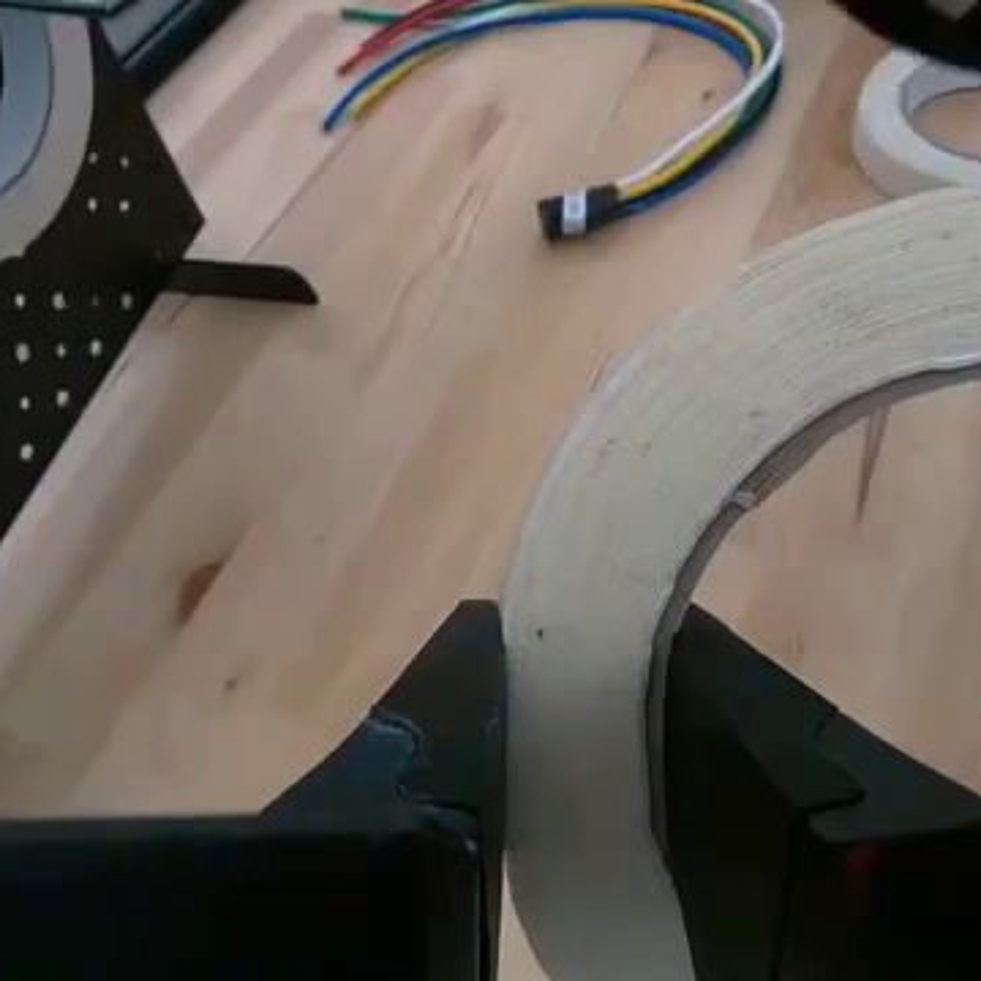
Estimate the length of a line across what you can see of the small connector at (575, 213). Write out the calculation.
Real size ≈ 3.5 cm
Edges: (539, 223), (619, 203)
Size in pixels = √((619 - 539)² + (223 - 203)²) = 82 px
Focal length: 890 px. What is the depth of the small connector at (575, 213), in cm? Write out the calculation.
Depth = focal length · real size / size in pixels = 890 · 3.5 / 82 = 38.0 cm
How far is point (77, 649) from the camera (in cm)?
31.0
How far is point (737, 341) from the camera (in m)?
0.085
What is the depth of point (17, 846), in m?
0.036
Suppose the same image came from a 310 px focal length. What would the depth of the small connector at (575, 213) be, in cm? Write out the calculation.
Depth = focal length · real size / size in pixels = 310 · 3.5 / 82 = 13.2 cm
